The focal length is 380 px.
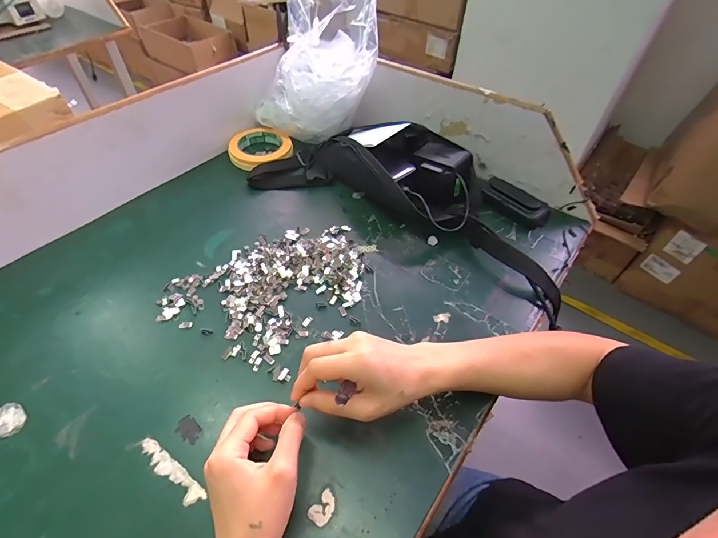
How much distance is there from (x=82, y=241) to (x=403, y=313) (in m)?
0.435

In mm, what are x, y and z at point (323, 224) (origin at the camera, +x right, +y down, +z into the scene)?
(-52, -67, 571)

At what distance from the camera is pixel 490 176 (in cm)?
62.9

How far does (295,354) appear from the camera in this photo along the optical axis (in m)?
0.420

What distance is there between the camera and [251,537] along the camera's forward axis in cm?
26.6

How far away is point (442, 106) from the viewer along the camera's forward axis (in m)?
0.607

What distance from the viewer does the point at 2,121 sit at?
588 millimetres

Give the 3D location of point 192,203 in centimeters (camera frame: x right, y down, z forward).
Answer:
(-25.0, -9.8, 57.4)

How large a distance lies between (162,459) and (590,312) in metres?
1.491

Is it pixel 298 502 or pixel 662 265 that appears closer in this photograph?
pixel 298 502

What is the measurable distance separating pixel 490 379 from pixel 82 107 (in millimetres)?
1775

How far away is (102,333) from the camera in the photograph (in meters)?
0.432

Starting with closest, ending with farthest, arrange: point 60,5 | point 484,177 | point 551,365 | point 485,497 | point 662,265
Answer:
point 551,365 < point 485,497 < point 484,177 < point 60,5 < point 662,265

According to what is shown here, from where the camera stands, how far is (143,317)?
17.65 inches

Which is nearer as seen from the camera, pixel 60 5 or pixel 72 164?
pixel 72 164

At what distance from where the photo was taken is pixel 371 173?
0.535m

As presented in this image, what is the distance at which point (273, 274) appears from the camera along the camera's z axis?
0.487 meters

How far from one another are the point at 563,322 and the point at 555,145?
1095mm

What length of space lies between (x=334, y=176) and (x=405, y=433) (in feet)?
1.325

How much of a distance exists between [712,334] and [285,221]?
5.274 feet

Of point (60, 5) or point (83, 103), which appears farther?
point (83, 103)

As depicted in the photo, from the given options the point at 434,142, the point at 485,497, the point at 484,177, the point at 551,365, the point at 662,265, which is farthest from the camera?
the point at 662,265

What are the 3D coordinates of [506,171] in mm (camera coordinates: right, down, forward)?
(233, -154, 605)
